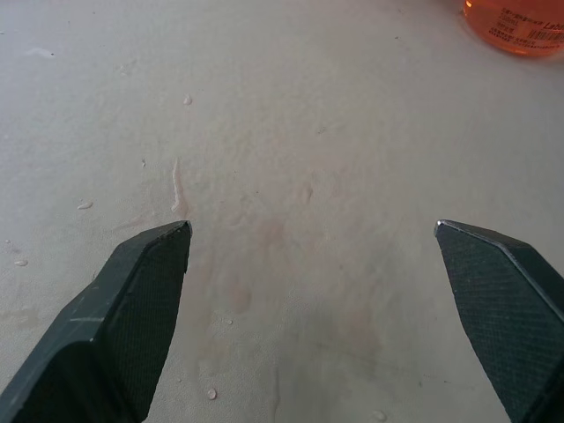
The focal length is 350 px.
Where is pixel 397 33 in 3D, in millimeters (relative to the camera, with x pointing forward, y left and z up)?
(202, -66, 104)

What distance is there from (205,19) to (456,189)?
0.16 meters

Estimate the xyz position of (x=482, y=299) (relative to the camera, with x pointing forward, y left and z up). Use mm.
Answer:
(78, -44, -20)

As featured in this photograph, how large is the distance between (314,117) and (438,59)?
89mm

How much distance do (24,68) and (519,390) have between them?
0.22 metres

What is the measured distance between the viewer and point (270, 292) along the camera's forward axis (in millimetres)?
125

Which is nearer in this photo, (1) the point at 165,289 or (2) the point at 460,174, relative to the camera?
(1) the point at 165,289

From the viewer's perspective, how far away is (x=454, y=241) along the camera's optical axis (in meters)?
0.09

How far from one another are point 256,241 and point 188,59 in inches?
4.11

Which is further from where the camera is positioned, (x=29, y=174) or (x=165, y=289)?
(x=29, y=174)

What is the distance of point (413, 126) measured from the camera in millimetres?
172

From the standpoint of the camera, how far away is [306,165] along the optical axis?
15.5 cm

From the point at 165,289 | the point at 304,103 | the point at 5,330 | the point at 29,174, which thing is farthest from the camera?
the point at 304,103

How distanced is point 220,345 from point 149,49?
14.8 cm

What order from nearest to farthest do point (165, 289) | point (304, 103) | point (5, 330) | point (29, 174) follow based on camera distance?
1. point (165, 289)
2. point (5, 330)
3. point (29, 174)
4. point (304, 103)

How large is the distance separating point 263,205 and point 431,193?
7.4 centimetres

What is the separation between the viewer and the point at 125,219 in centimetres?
13.3

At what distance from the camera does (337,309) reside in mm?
123

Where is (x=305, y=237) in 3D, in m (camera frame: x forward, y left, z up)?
(0.137, -0.008, -0.010)

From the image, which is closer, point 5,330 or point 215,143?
point 5,330

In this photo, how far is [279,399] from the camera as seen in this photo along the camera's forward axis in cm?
10.8

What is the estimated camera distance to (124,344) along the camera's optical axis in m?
0.06

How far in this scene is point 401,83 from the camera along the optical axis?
0.607 feet
